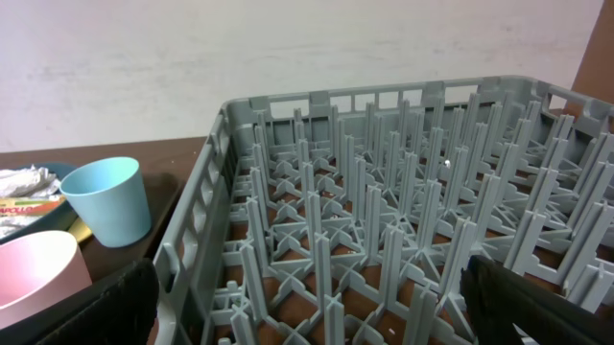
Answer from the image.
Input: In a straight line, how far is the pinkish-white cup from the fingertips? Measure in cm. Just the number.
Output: 26.8
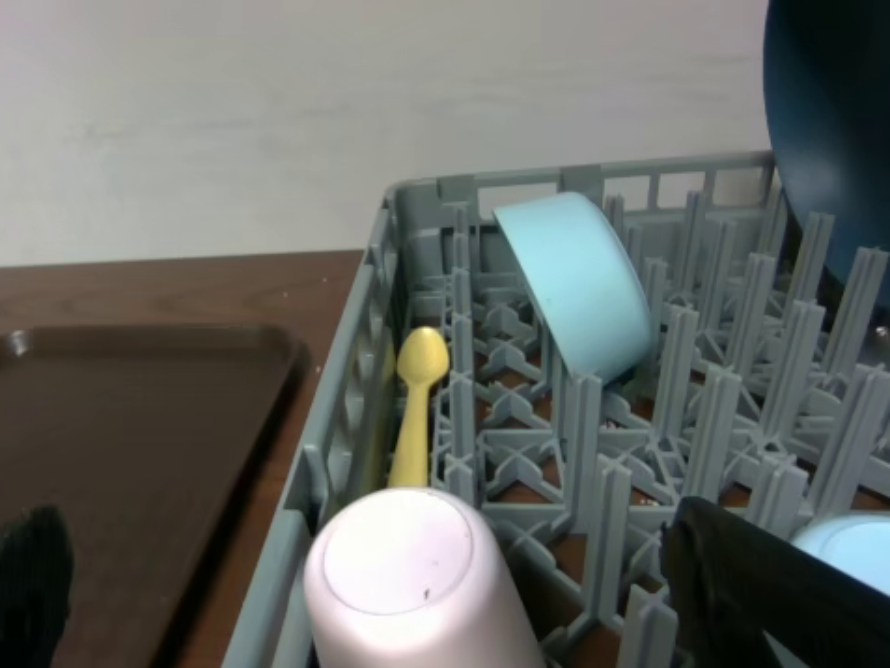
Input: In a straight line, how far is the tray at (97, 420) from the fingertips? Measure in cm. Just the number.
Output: 37.7
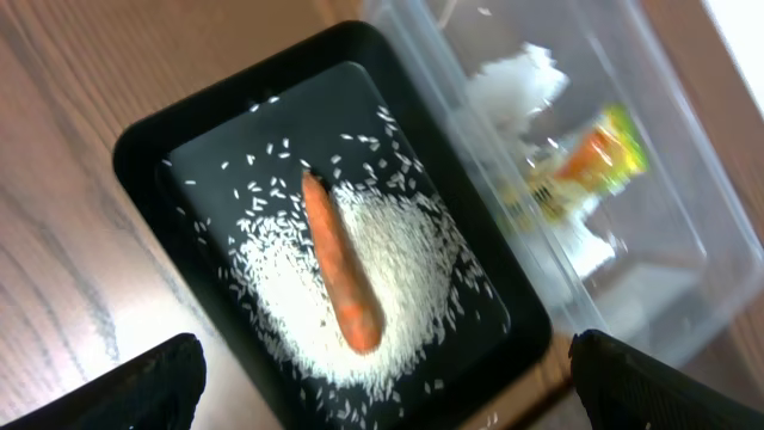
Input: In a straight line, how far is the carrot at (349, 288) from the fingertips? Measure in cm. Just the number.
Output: 16.9
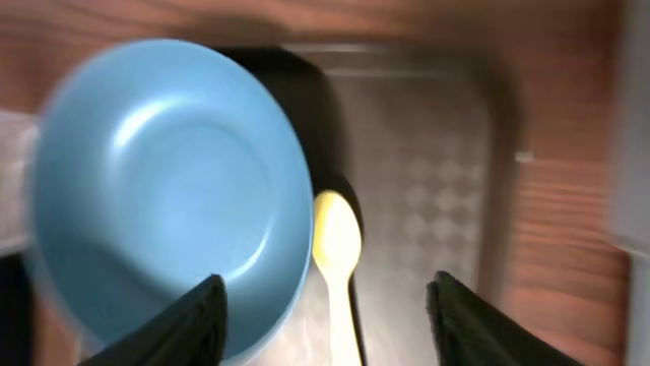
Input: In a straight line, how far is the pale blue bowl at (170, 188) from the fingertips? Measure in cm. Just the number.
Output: 18.9
